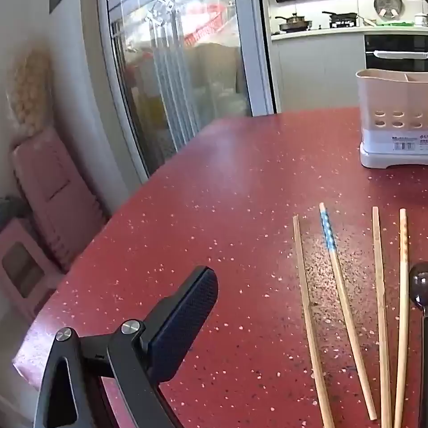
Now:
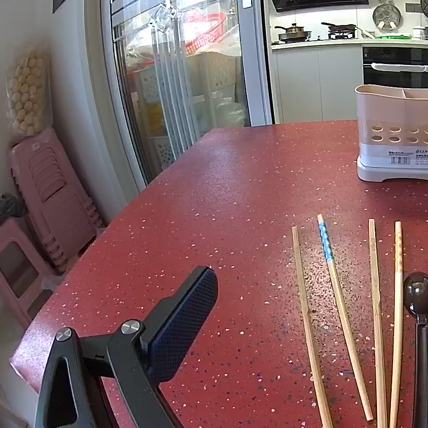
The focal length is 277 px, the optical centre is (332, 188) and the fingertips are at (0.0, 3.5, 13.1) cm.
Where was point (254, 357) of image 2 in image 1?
[254, 353]
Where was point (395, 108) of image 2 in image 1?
[398, 92]
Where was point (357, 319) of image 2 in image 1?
[360, 312]
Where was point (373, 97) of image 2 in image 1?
[375, 81]
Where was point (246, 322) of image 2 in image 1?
[245, 316]
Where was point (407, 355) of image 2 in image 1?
[413, 350]
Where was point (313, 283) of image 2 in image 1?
[315, 274]
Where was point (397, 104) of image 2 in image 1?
[400, 88]
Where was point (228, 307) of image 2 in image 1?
[227, 301]
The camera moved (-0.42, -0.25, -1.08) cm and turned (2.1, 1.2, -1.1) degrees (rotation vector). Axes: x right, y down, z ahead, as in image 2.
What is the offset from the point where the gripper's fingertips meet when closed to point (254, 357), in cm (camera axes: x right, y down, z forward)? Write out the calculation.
Same point in image 1: (254, 353)
Lens distortion: large, but it mostly cancels out here
Without the rotation = (254, 353) rotated by (-2.1, -1.2, 1.1) degrees = (242, 367)
Disparity in x = 242 - 254 = -12 px
Pixels from centre = 242 - 332 = -90 px
Depth = (focal length * move right - pixels from centre * move ahead) / disparity = (277 * (-0.42) - (-90) * (-1.08)) / (-12) = (-116.34 - 97.2) / (-12) = -213.54 / (-12) = 17.8 cm
Right of the camera ≈ -6.0 cm
Down from the camera ≈ 12.9 cm
Offset = (right, down, depth) - fingertips = (-6.0, 12.9, 17.8) - (0.0, 3.5, 13.1) = (-6.0, 9.4, 4.7) cm
If I closed now, would that point be between the fingertips? no
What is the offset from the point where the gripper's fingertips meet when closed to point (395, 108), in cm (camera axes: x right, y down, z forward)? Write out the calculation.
Same point in image 1: (398, 92)
Lens distortion: small
Without the rotation = (398, 92) rotated by (-2.1, -1.2, 1.1) degrees = (393, 105)
Disparity in y = 105 - 108 = -3 px, too small to triangulate
Estimated depth ≈ 34.2 cm
Right of the camera ≈ 8.3 cm
Down from the camera ≈ -10.4 cm
Offset = (right, down, depth) - fingertips = (8.3, -10.4, 34.2) - (0.0, 3.5, 13.1) = (8.3, -13.9, 21.1) cm
If I closed now, would that point be between the fingertips? no
